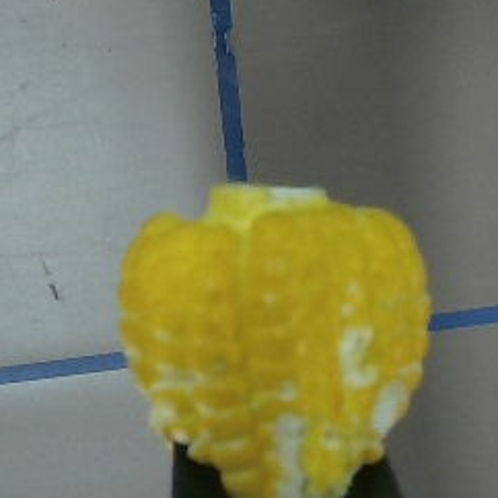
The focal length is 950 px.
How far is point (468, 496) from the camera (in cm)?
54.9
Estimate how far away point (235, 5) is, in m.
0.466
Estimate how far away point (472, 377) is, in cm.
52.8
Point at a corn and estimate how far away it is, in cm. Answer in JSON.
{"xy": [278, 311], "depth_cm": 13.9}
